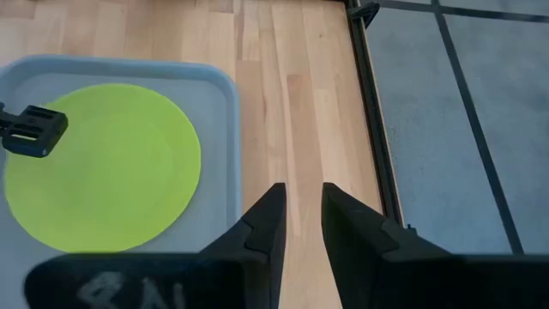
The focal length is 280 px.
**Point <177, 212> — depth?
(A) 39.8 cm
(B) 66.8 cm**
A

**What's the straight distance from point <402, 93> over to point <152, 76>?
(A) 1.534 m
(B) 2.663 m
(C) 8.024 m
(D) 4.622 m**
A

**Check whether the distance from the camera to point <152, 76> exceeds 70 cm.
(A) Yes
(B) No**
B

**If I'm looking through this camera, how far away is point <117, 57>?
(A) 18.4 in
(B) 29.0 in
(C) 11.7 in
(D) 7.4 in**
A

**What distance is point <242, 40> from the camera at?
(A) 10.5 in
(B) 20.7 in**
B

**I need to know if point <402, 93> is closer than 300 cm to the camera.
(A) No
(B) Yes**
B

